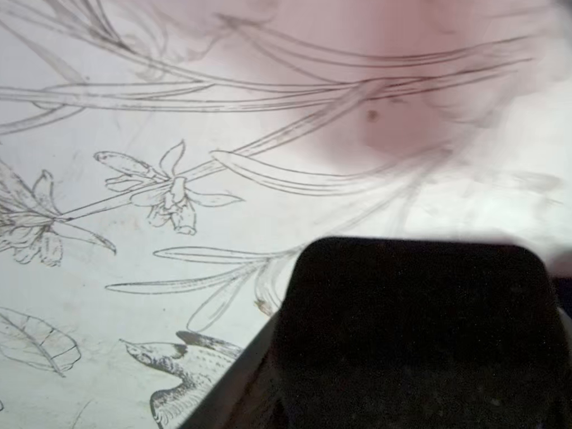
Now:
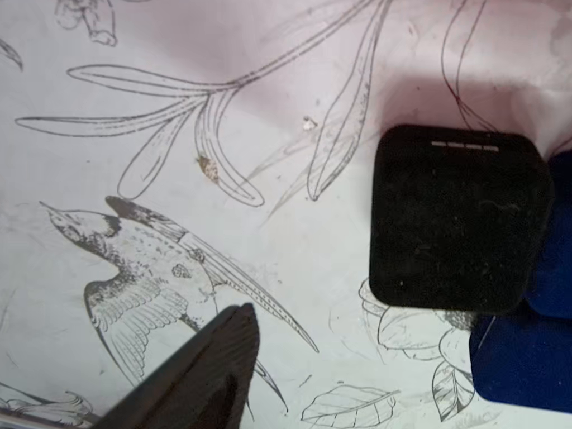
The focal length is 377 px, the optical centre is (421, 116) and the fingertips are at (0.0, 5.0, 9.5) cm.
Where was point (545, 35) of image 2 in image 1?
[530, 208]
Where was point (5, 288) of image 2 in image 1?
[80, 401]
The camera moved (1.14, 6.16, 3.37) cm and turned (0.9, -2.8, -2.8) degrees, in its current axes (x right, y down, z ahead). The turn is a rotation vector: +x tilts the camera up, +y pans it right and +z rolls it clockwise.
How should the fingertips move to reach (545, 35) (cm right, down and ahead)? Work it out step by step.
Match in image 1: (530, 208)
Lens distortion: small
Without the rotation = (530, 208) rotated by (-0.9, 2.8, 2.8) degrees = (546, 222)
Shift in y = 222 - 35 = 187 px
Pixels from centre = 222 - 116 = 106 px
Depth = (focal length * move down - pixels from centre * move ahead) / shift = (377 * 6.16 - 106 * 3.37) / 187 = (2322.32 - 357.22) / 187 = 1965.1 / 187 = 10.5 cm
Right of the camera: about 3.5 cm
Down from the camera: about -2.1 cm
From the fingertips = (right, down, depth) - fingertips = (3.5, -2.1, 10.5) - (0.0, 5.0, 9.5) = (3.5, -7.1, 1.0) cm
Between the fingers? no
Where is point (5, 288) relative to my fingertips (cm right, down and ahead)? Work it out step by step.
Match in image 1: (80, 401)
Lens distortion: small, but non-square pixels can throw off triangulation
Depth: about 16.9 cm
Right of the camera: about -18.7 cm
Down from the camera: about 7.3 cm
From the fingertips = (right, down, depth) - fingertips = (-18.7, 7.3, 16.9) - (0.0, 5.0, 9.5) = (-18.7, 2.3, 7.4) cm
Between the fingers? no
